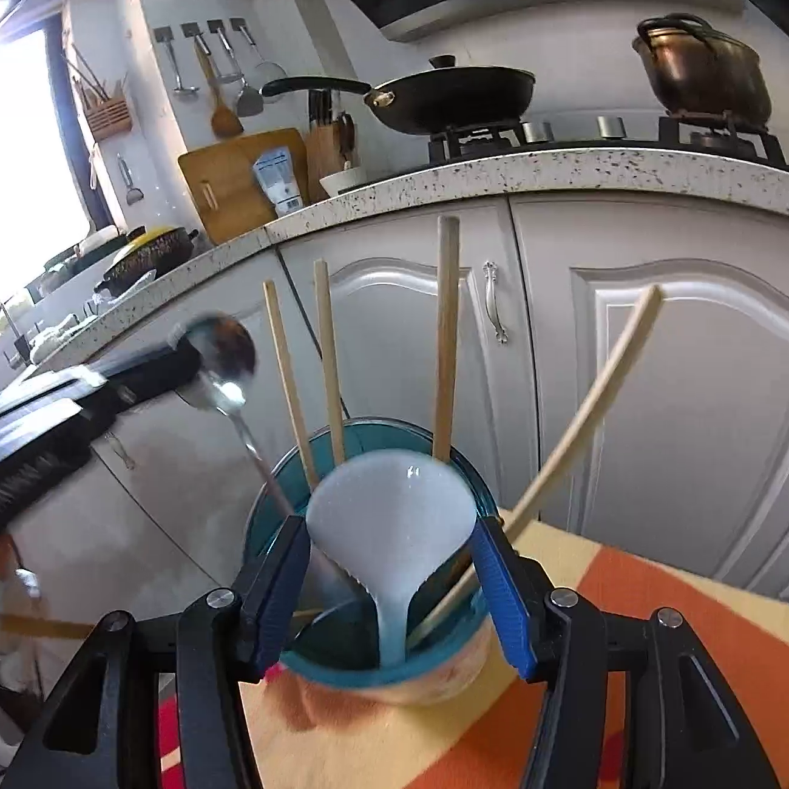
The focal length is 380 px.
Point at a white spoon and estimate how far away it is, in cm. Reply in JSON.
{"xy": [389, 513], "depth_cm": 11.5}
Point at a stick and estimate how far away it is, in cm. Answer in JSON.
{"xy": [623, 357], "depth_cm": 8.4}
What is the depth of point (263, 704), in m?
0.21
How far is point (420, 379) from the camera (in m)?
0.62
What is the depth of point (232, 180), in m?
0.71
